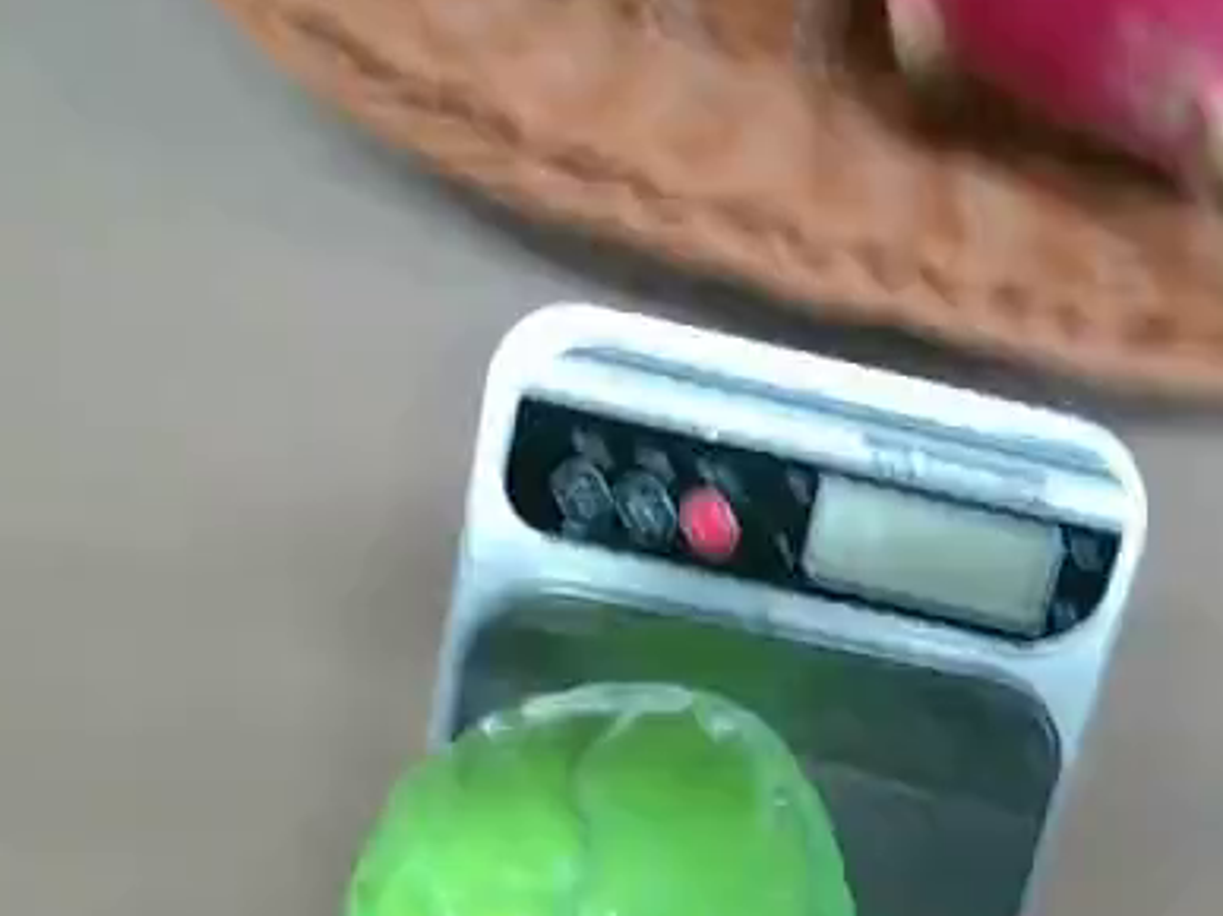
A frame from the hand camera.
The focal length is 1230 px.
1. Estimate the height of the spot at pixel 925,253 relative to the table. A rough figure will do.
6 centimetres
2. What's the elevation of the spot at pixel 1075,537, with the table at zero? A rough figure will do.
2 centimetres
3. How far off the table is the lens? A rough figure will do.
29 centimetres
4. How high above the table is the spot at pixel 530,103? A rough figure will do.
6 centimetres
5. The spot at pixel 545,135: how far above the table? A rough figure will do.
6 centimetres
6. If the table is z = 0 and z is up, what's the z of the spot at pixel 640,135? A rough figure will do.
6 centimetres
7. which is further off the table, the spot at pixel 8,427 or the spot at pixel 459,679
the spot at pixel 459,679
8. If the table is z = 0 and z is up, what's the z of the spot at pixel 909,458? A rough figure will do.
2 centimetres
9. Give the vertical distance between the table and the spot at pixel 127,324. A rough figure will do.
0 centimetres
